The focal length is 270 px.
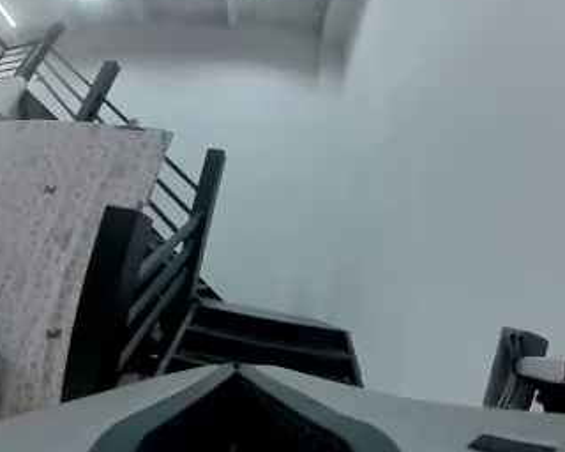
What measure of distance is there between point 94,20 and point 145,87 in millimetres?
2478

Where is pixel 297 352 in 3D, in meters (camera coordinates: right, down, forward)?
(0.119, 0.875, 1.771)

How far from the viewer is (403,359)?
4.006 feet

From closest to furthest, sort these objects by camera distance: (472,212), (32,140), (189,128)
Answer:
(472,212), (32,140), (189,128)

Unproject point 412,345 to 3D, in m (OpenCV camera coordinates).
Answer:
(0.625, 0.561, 1.179)

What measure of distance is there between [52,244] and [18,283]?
0.28 meters

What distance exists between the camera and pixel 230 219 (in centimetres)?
332.3

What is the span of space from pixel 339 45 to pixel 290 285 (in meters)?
3.94

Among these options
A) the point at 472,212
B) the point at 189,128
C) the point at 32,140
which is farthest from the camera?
the point at 189,128

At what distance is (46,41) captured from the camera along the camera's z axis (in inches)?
93.33

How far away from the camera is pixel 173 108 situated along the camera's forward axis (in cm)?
346.3

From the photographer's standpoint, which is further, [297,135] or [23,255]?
[297,135]

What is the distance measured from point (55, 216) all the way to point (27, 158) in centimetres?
49.6

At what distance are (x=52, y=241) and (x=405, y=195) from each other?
196.0 centimetres

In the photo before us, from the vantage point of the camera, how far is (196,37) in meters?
3.84

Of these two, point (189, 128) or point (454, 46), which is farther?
point (189, 128)

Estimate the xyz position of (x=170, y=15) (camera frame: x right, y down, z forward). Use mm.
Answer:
(-1944, -3927, 3837)

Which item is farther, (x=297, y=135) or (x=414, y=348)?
(x=297, y=135)

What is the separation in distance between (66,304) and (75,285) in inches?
4.07

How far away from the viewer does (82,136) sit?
46.95 inches

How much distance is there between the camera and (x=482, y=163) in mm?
907

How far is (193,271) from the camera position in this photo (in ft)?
6.21

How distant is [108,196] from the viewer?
3.708 ft
